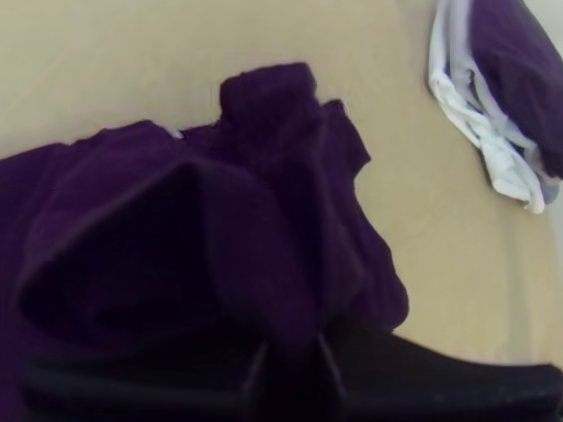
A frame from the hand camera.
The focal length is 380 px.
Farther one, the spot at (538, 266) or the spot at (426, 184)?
The spot at (538, 266).
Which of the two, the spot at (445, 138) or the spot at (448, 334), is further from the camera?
The spot at (445, 138).
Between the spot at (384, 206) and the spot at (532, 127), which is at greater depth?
The spot at (532, 127).
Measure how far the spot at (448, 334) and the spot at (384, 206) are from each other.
15.9 cm.
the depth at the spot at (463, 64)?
36.5 cm.
